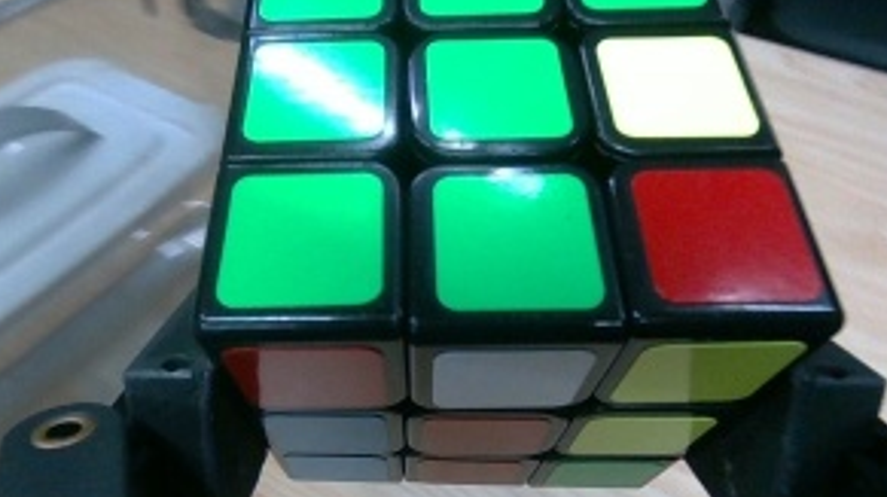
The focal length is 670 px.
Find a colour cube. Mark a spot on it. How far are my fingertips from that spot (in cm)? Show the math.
Where the fingertips would meet: at (453, 312), depth ≈ 11.2 cm
Colour cube: at (516, 285), depth ≈ 6.6 cm
Ahead = object depth − fingertip depth = 6.6 − 11.2 = -4.6 cm
Right of the fingertips ≈ 0.3 cm
Down from the fingertips ≈ -0.5 cm
Distance = √(ahead² + right² + down²) = √((-4.6)² + 0.3² + (-0.5)²) = 4.6 cm
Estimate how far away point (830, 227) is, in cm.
35.1
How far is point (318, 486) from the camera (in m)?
0.26
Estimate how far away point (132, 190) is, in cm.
37.3
